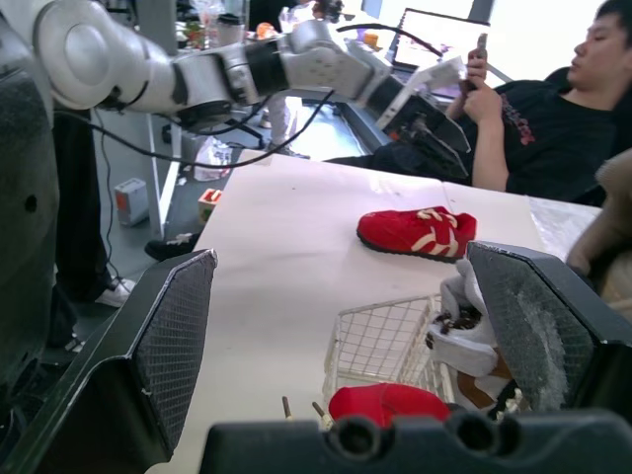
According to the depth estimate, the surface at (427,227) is 19.8 inches from the camera.
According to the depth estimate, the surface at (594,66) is 33.8 inches from the camera.
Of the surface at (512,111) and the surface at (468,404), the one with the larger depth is the surface at (512,111).
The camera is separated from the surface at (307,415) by 13.3 inches.
